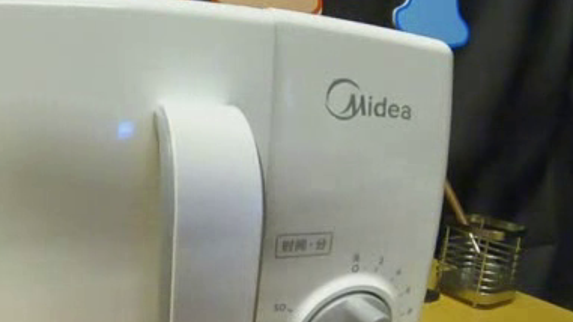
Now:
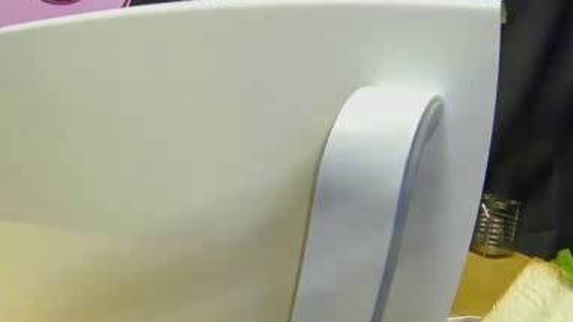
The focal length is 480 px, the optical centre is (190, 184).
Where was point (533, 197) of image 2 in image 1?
[524, 208]
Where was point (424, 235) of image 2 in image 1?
moved
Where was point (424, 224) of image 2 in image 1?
moved
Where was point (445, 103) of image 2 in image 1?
moved
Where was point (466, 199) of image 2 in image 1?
moved
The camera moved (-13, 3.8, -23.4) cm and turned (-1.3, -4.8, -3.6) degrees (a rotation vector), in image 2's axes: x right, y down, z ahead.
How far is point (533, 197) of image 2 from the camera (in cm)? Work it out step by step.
In image 1: (524, 208)
Lens distortion: too large to triangulate
Estimated depth ≈ 86.9 cm
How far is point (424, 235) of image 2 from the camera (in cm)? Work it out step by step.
In image 1: it moved, so can't triangulate
Estimated depth ≈ 11.6 cm
